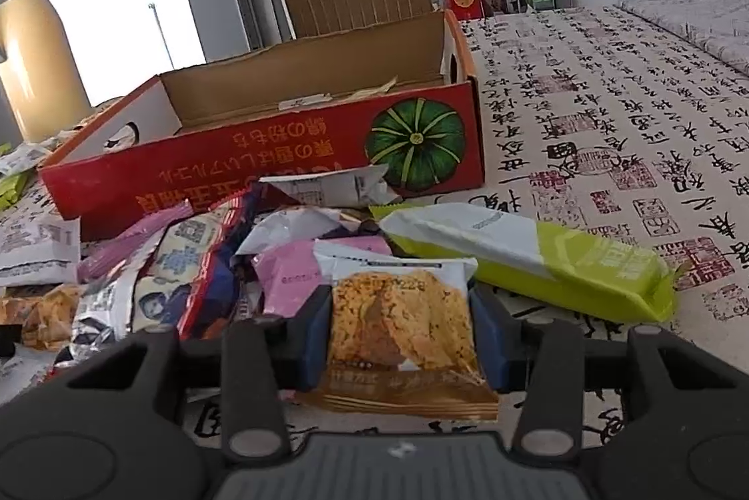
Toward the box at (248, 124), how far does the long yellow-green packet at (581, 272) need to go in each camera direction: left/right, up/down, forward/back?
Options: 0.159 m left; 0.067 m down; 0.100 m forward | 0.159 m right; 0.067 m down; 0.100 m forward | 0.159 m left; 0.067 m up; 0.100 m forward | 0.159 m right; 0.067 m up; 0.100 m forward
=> 0.159 m left; 0.067 m up; 0.100 m forward
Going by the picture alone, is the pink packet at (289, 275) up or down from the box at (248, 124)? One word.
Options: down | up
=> down
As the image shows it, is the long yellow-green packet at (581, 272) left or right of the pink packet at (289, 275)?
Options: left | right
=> right
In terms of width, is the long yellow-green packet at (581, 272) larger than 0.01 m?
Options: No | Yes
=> Yes
